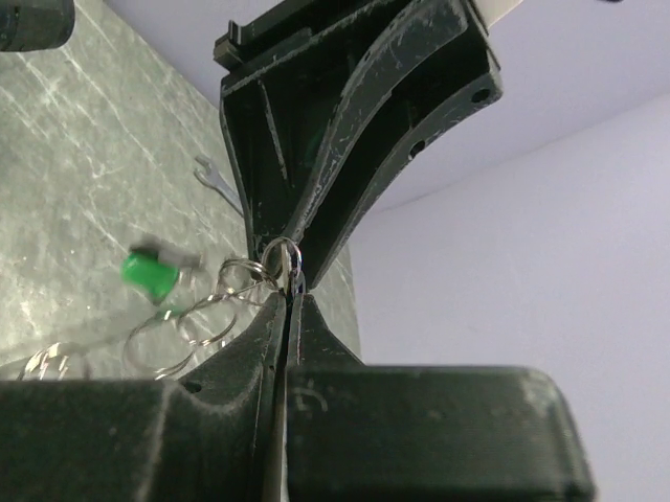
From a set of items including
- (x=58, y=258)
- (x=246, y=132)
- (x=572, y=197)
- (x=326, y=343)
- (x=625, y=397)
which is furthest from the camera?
(x=572, y=197)

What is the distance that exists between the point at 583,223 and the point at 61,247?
2.526ft

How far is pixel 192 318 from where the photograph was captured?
0.509m

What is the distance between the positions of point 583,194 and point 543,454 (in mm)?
885

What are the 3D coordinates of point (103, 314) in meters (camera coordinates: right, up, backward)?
(-0.215, -0.059, -0.409)

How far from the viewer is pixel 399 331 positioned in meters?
0.864

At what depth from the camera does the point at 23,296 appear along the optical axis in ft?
1.146

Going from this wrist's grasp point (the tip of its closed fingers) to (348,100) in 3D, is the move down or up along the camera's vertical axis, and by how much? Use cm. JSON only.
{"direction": "up", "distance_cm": 7.0}

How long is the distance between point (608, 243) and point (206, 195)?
24.86 inches

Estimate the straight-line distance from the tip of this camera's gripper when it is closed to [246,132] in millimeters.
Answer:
85

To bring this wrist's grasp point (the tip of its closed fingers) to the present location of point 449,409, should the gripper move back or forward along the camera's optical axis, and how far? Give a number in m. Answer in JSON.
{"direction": "back", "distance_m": 0.116}

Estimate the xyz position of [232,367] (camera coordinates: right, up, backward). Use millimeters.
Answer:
(-19, -22, -85)

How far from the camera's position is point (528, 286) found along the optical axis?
2.560ft

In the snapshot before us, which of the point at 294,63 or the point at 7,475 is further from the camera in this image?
the point at 294,63

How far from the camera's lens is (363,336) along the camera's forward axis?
898 millimetres

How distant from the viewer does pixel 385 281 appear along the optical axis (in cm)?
92.9

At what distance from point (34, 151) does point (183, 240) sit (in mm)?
186

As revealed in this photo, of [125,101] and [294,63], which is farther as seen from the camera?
[125,101]

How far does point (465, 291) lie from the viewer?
83.2cm

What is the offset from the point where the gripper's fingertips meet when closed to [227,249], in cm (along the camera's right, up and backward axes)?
(-13.3, 2.0, -46.4)

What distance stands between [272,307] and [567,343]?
70.2 cm

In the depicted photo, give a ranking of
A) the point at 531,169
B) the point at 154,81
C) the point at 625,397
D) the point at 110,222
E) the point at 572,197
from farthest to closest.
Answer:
the point at 531,169, the point at 572,197, the point at 625,397, the point at 154,81, the point at 110,222

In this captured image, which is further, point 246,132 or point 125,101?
point 125,101

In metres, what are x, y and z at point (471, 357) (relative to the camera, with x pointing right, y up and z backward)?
(0.232, -0.181, -0.787)

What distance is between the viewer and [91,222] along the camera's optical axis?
43.1 centimetres

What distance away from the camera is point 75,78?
0.474m

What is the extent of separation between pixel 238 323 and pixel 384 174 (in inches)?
16.81
